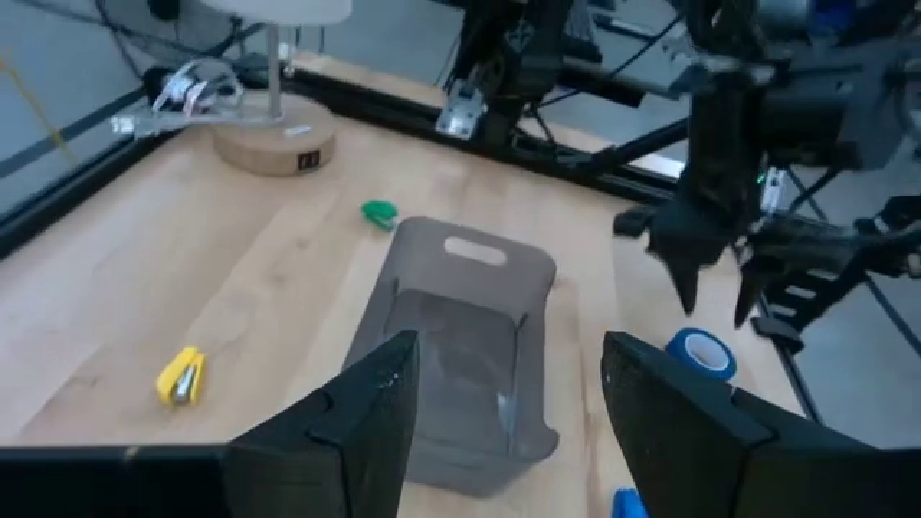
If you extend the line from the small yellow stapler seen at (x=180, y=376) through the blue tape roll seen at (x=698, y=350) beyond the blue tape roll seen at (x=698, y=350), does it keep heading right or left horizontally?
right
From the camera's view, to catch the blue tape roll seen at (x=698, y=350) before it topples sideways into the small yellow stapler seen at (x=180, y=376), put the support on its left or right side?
left
